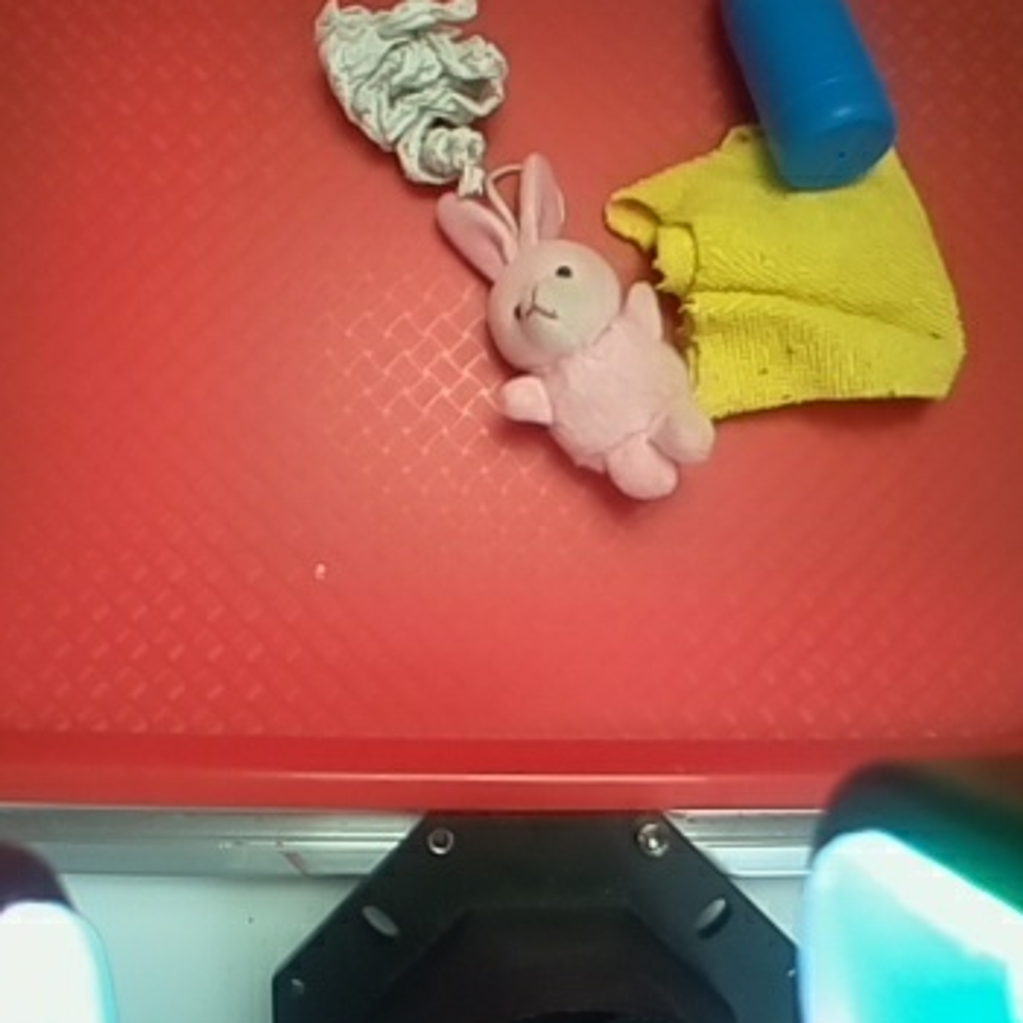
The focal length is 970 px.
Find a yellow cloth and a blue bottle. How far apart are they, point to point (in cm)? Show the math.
Yellow cloth: pixel (808, 302), depth ≈ 27.0 cm
Blue bottle: pixel (802, 42), depth ≈ 26.2 cm
Difference across the image ≈ 7.2 cm
Depth difference = 27.0 - 26.2 = 0.8 cm
Distance = √(difference across the image² + depth difference²) = √(7.2² + 0.8²) = 7.2 cm
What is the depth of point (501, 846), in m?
0.27
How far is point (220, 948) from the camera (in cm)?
27.8
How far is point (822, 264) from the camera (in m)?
0.27
